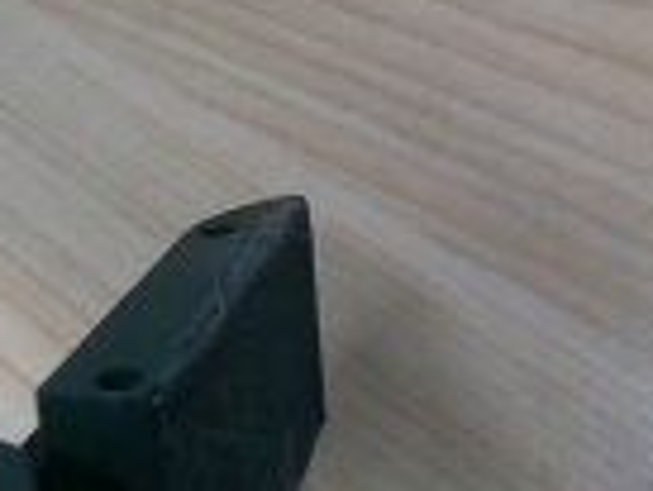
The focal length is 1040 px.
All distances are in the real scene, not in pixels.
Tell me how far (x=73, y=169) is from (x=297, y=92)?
0.088ft

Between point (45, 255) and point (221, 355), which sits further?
point (45, 255)

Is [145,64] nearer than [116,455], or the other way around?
[116,455]

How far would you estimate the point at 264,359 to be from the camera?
78 mm

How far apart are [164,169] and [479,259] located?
0.126ft

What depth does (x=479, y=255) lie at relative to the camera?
0.113 meters

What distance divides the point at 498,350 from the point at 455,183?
2.1 centimetres

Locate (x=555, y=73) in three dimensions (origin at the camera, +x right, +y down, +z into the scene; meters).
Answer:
(0.028, -0.021, 0.122)

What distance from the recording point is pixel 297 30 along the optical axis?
132mm

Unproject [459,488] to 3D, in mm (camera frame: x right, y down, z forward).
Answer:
(13, 24, 101)

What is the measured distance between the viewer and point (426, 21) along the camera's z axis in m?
0.130

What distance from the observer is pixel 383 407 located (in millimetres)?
107

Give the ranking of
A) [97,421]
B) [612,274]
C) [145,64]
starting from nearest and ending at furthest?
[97,421]
[612,274]
[145,64]

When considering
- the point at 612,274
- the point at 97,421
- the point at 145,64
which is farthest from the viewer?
the point at 145,64

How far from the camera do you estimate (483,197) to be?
116mm

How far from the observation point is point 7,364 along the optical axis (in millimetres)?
117

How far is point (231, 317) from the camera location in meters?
0.071

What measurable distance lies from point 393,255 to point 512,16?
0.036m

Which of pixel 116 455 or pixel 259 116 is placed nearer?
pixel 116 455

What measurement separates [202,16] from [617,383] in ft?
0.229

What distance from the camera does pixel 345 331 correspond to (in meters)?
0.112

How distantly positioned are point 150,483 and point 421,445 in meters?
0.047

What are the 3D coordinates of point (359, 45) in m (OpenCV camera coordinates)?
(0.005, -0.025, 0.129)
